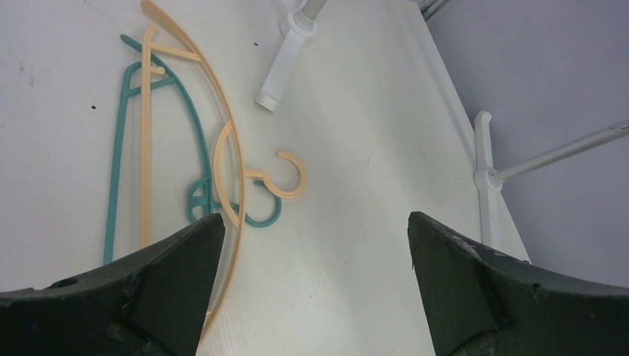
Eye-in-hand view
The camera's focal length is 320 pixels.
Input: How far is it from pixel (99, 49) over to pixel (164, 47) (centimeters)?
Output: Roughly 6.7 cm.
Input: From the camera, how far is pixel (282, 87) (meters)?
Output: Roughly 0.455 m.
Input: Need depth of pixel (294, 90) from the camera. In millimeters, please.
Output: Roughly 488 mm.
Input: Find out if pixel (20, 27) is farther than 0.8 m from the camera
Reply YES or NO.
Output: NO.
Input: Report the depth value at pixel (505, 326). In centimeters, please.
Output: Roughly 7.2 cm.
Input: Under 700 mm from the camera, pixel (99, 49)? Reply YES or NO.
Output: YES.
